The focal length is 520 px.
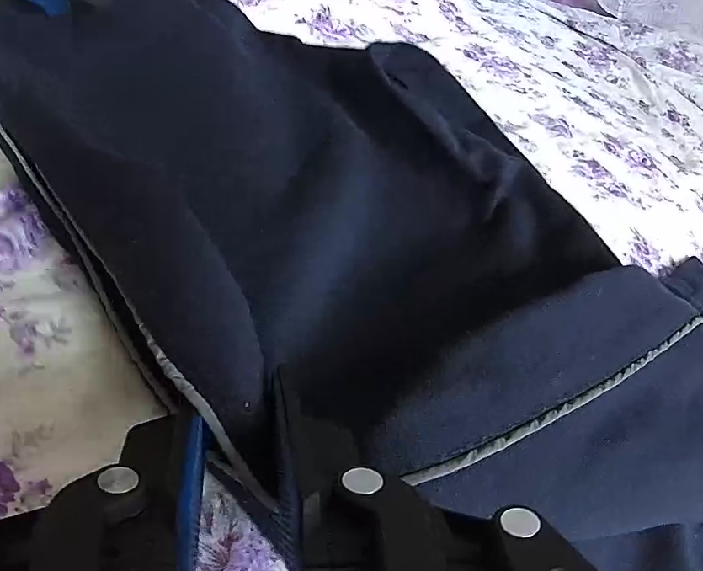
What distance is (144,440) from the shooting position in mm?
85

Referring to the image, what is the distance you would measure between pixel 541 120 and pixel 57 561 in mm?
411

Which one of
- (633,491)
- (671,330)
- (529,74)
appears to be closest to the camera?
(633,491)

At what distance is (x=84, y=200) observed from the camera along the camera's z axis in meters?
0.147

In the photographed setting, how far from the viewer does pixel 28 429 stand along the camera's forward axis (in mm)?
111

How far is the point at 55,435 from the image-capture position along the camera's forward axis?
0.369 ft

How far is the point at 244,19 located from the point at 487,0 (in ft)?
1.734

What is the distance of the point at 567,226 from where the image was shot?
0.208 metres

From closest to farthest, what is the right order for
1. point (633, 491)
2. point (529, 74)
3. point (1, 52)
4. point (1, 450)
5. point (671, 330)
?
point (1, 450), point (633, 491), point (671, 330), point (1, 52), point (529, 74)

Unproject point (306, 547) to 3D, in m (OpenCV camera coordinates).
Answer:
(-0.005, 0.040, 0.071)

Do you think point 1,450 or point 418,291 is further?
point 418,291

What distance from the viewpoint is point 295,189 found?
194 mm

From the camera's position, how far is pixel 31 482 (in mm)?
102

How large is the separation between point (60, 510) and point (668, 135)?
63.4cm

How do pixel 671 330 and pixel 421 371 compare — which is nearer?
pixel 421 371

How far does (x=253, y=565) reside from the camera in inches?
4.38

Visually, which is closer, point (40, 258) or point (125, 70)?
point (40, 258)

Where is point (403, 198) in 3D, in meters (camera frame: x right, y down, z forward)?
(0.021, -0.034, 0.204)

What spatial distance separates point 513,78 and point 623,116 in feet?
0.509

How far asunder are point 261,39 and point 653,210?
0.291 meters

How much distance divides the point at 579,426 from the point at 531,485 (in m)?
0.028

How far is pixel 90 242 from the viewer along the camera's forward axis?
0.451 feet

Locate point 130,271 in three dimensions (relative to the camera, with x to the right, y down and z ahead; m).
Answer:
(-0.060, -0.003, 0.132)
